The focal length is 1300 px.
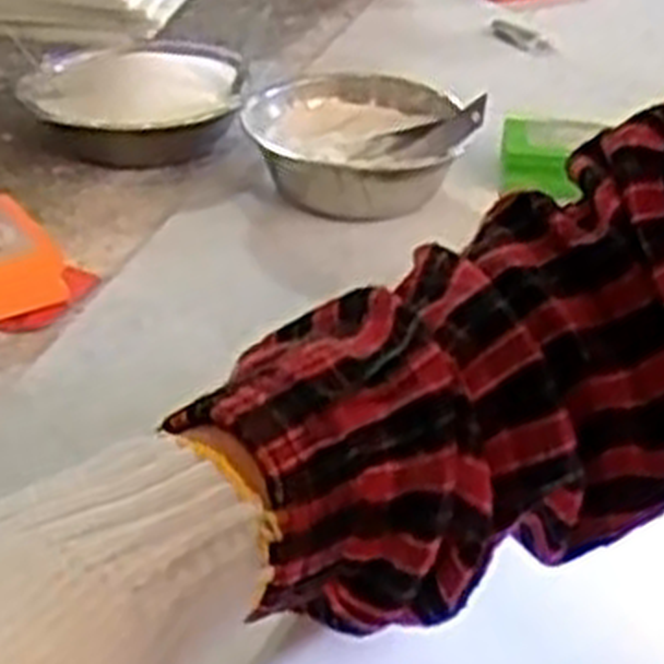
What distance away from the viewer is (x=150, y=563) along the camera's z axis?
0.261 metres

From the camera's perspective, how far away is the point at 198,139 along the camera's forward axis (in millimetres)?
858

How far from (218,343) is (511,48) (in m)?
0.487

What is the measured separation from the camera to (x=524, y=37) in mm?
1069

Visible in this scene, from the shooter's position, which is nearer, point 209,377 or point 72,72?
point 209,377

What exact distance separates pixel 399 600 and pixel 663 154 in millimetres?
145

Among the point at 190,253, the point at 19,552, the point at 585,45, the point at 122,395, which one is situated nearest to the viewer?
the point at 19,552

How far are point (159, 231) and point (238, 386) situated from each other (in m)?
0.490

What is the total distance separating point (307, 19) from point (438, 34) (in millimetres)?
116

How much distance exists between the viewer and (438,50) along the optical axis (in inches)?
43.16

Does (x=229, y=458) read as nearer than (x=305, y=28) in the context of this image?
Yes

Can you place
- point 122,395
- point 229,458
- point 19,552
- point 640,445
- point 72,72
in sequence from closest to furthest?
point 19,552, point 229,458, point 640,445, point 122,395, point 72,72

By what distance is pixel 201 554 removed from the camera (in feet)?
0.895

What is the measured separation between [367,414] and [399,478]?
0.018m

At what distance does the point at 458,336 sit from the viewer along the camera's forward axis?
341mm

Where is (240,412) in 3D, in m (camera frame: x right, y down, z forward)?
(-0.021, 0.019, 0.301)

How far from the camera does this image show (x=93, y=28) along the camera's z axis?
42.25 inches

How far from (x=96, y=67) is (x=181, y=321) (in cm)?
27.3

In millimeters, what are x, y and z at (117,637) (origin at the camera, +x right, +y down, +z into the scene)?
(-41, 58, 249)

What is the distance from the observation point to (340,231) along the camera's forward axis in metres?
0.789

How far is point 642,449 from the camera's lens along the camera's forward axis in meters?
0.370

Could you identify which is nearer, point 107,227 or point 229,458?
point 229,458

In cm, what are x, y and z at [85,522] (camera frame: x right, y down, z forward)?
(-4.9, 3.8, 26.2)
